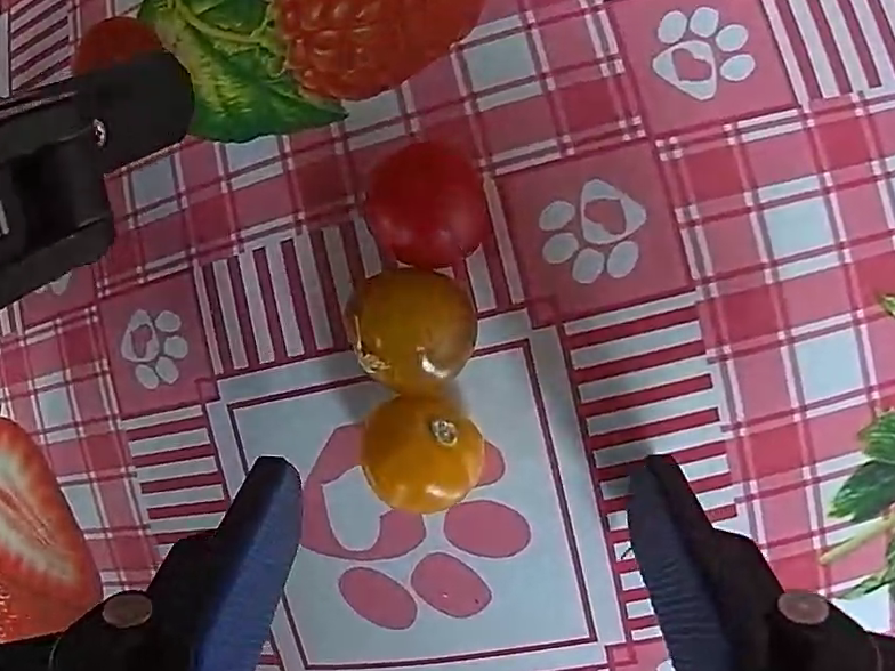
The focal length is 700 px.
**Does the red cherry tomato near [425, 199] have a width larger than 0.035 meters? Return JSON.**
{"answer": false}

